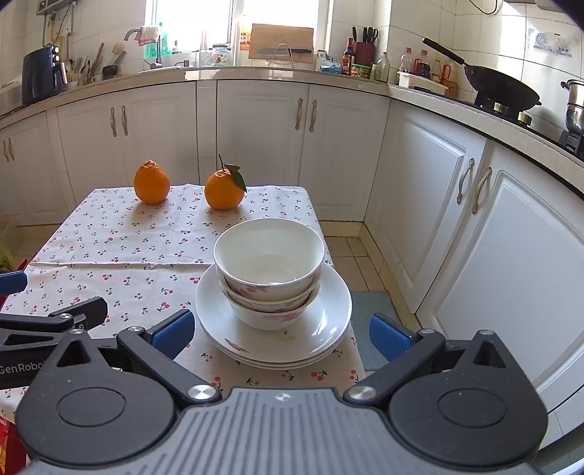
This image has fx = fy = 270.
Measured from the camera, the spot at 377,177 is 123 cm away.
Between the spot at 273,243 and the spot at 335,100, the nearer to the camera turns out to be the spot at 273,243.
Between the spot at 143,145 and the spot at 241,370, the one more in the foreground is the spot at 241,370.
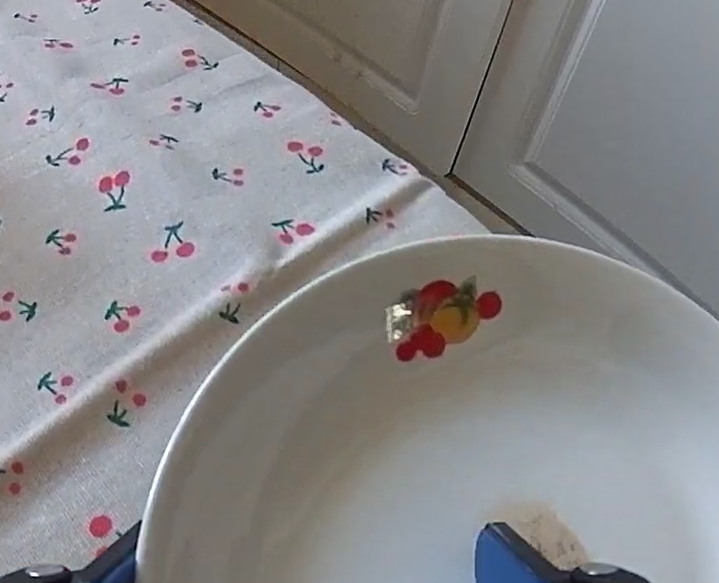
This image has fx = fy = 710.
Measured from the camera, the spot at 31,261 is 21 cm away.
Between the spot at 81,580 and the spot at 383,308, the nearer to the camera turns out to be the spot at 81,580.
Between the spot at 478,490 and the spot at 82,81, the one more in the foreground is the spot at 478,490.
